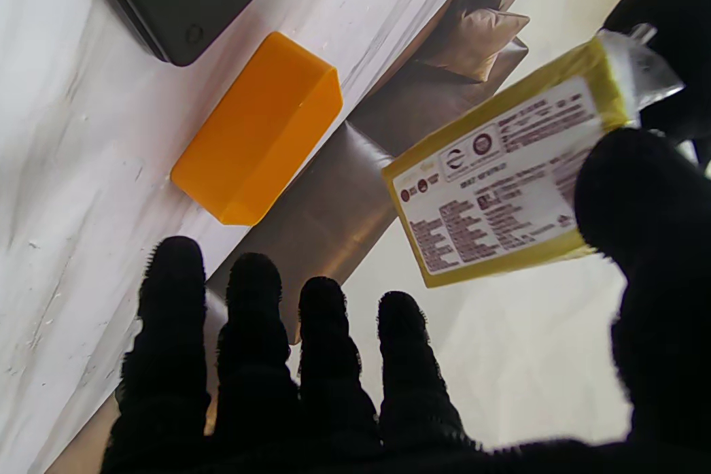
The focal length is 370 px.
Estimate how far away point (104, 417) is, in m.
0.557
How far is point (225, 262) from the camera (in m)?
0.623
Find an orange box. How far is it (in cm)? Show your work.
Position in the image: (274, 114)
Edge pixels: (206, 209), (315, 56)
Size in pixels = √((315 − 206)² + (209 − 56)²) = 188 px
Actual size ≈ 15.4 cm
Distance from the camera = focal length × actual size / size in pixels = 370 × 15.4 / 188 = 30.3 cm
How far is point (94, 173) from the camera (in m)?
0.238
